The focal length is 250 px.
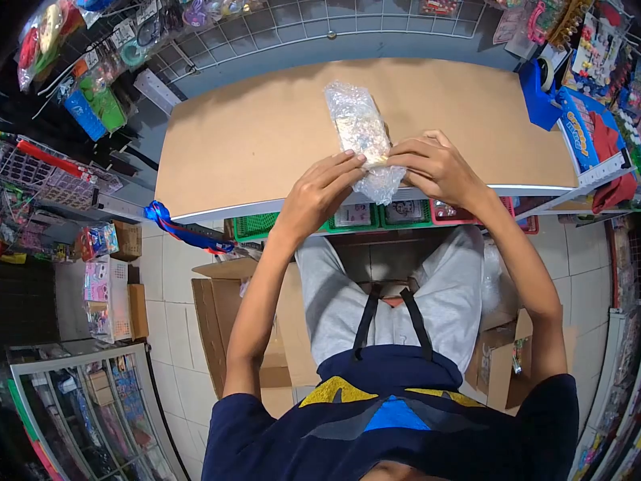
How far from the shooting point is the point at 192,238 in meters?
0.496

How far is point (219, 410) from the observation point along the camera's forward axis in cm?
24.6

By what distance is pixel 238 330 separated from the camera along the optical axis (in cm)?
35.3

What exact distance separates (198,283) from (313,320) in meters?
0.494

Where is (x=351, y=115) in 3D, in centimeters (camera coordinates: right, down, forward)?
(4.6, -19.3, 34.5)

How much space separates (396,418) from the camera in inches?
8.69

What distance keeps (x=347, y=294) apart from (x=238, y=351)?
0.989 feet

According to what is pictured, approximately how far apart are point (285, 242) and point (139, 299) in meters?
1.398

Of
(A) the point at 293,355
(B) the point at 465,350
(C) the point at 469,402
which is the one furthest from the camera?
(A) the point at 293,355

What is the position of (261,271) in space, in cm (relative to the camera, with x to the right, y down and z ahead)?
(-8.8, 4.6, 35.9)

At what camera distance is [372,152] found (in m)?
0.341

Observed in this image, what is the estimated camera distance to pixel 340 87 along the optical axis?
38.7 centimetres

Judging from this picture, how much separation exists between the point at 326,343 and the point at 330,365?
0.052 meters

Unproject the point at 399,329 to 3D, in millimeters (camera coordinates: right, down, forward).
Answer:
(167, 191, 488)

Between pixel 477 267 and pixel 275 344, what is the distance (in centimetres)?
94.0

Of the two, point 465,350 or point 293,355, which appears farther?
point 293,355

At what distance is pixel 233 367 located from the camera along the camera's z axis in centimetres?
32.8

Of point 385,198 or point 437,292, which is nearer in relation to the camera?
point 385,198

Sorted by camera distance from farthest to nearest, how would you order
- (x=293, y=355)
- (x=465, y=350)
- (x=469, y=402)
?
1. (x=293, y=355)
2. (x=465, y=350)
3. (x=469, y=402)

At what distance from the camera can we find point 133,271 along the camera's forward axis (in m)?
1.256

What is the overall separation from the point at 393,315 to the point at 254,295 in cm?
32.5

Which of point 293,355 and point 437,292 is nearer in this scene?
point 437,292

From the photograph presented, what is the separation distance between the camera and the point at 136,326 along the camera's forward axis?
1.109m
